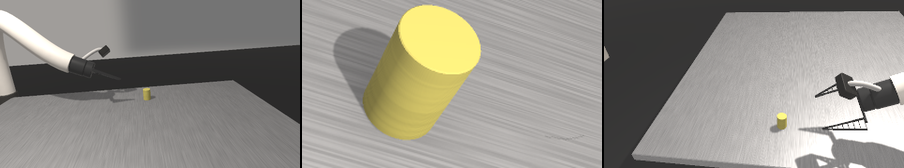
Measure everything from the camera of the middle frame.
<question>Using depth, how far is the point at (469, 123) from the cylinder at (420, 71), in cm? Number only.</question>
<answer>5.7</answer>
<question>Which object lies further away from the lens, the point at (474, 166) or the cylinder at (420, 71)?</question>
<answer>point at (474, 166)</answer>
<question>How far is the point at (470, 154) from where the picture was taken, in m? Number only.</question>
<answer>0.249</answer>
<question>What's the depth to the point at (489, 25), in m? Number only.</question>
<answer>0.299</answer>
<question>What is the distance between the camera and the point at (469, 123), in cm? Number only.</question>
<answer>25.8</answer>
